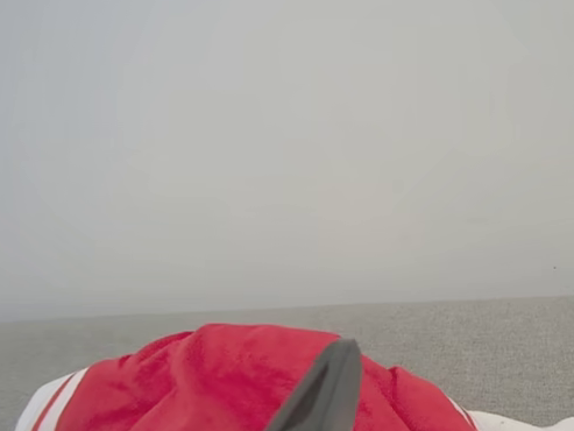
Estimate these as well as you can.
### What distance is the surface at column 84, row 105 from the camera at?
About 26.6 inches

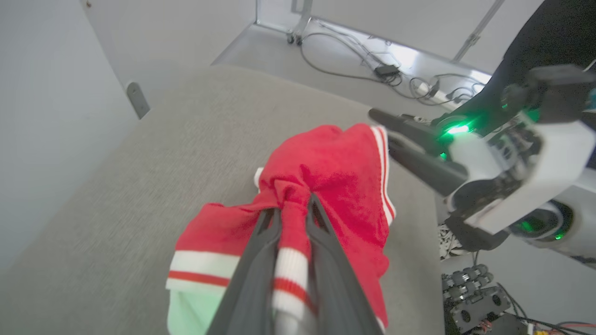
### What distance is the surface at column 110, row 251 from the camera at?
About 10.0 inches

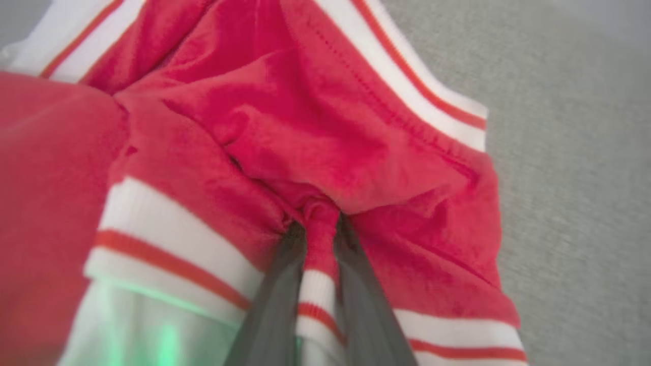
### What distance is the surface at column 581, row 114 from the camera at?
About 5.4 inches

